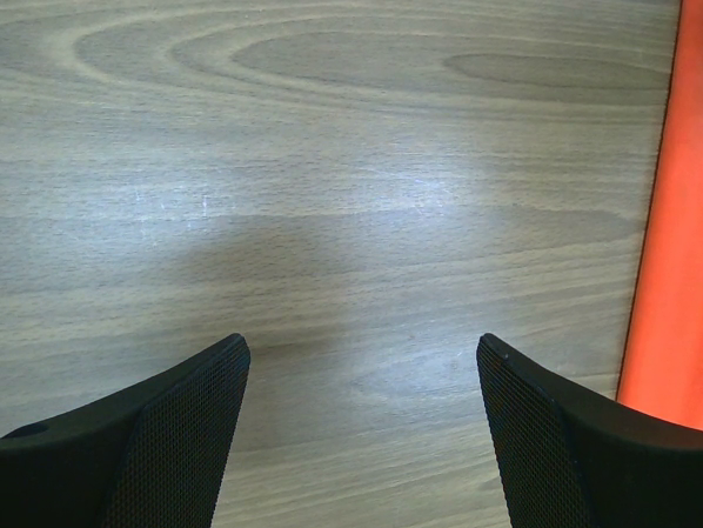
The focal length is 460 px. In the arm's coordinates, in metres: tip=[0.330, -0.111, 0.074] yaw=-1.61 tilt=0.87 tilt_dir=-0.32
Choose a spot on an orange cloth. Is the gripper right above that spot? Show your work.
Orange cloth: pixel (688, 355)
Where the gripper would land: (324, 316)
Gap right in the image ≈ 0.222 m
Gap up in the image ≈ -0.035 m
Image right, in the arm's axes = (cos(yaw), sin(yaw)) = (cos(-1.61), sin(-1.61)) = (-0.039, -0.999)
Image up, in the arm's axes = (-sin(yaw), cos(yaw)) = (0.999, -0.039)
Move = gap right × image right + gap up × image up = 0.222 × (-0.039, -0.999) + (-0.035) × (0.999, -0.039) = (-0.044, -0.220) m
Target = tip + move = (0.330, -0.111) + (-0.044, -0.220) = (0.286, -0.331) m
Length of the move = √((-0.044)² + (-0.220)²) = 0.224 m
Lined up (within 0.02 m)? 0.224 ≥ 0.02, so no
